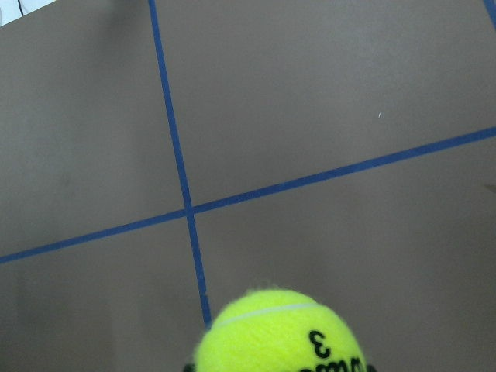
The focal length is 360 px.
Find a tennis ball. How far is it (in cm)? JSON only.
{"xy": [273, 329], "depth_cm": 12.2}
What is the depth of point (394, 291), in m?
0.371
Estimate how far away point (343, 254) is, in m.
0.392
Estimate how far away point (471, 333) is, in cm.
34.6
